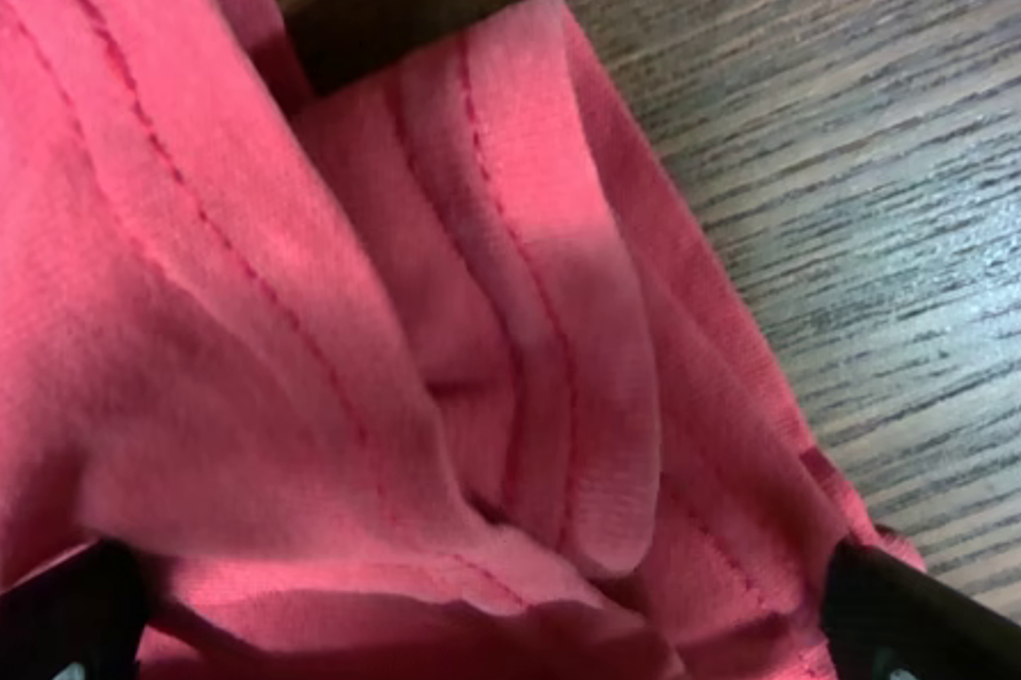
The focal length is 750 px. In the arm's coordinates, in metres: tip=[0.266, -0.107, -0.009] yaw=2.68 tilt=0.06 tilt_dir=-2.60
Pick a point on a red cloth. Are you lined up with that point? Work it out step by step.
Red cloth: at (330, 342)
Going straight down, the gripper lands at: (497, 577)
Offset right in the image ≈ -0.017 m
Offset up in the image ≈ 0.035 m
Image right, in the arm's axes = (cos(yaw), sin(yaw)) = (cos(2.68), sin(2.68)) = (-0.895, 0.445)
Image up, in the arm's axes = (-sin(yaw), cos(yaw)) = (-0.445, -0.895)
Move = offset right * image right + offset up * image up = -0.017 * (-0.895, 0.445) + 0.035 * (-0.445, -0.895) = (0.000, -0.039) m
New position = tip + move = (0.266, -0.107) + (0.000, -0.039) = (0.266, -0.146) m
Length of the move = sqrt(0.000^2 + (-0.039)^2) = 0.039 m
Lined up (within 0.02 m)? 0.039 >= 0.02, so no
